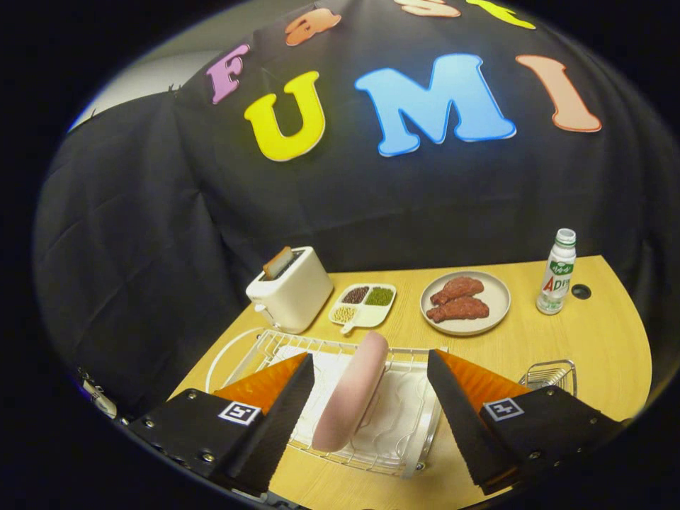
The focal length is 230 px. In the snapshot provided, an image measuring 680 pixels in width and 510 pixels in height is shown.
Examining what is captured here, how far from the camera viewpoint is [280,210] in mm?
800

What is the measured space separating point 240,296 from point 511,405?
4.086 feet

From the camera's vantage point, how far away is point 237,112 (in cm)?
64.1

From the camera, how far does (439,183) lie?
0.528m

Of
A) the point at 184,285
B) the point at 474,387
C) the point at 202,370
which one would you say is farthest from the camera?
the point at 184,285

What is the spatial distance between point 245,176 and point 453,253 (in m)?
0.785

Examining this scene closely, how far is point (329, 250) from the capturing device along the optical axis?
801 millimetres

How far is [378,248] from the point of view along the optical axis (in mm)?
715

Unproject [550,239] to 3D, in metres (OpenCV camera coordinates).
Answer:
(0.567, -0.057, 0.439)

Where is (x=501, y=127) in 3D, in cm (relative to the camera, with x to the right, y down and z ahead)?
(36.1, -36.0, 36.8)

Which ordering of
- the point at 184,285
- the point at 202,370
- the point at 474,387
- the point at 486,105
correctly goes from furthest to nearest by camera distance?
1. the point at 184,285
2. the point at 202,370
3. the point at 486,105
4. the point at 474,387

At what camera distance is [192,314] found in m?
0.903

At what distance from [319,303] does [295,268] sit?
0.136 m

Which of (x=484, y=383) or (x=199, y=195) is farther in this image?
(x=199, y=195)

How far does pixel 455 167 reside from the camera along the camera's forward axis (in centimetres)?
48.5

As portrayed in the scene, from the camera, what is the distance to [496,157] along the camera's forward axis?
420 millimetres

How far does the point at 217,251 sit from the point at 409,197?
93.5cm

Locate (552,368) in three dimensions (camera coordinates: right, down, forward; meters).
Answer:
(0.342, 0.217, 0.213)

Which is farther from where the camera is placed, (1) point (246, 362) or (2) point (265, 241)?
(2) point (265, 241)

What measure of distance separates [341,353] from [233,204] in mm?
798

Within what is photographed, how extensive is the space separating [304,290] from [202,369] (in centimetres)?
46.0

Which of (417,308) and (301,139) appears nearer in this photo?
(417,308)

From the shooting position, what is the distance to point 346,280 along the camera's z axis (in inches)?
30.07
